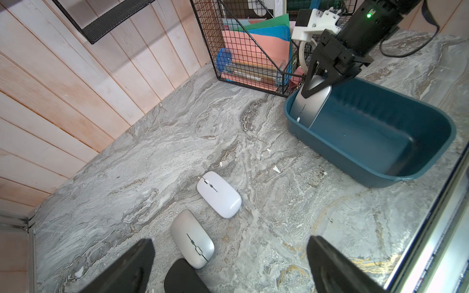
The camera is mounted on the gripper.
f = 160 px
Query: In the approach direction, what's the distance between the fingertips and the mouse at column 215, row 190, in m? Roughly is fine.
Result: Roughly 0.21 meters.
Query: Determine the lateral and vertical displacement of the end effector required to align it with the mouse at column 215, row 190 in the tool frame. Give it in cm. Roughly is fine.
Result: Move the gripper 3 centimeters to the left and 14 centimeters down.
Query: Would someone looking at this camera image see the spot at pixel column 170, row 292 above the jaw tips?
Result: No.
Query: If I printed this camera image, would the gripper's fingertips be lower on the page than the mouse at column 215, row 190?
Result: Yes.
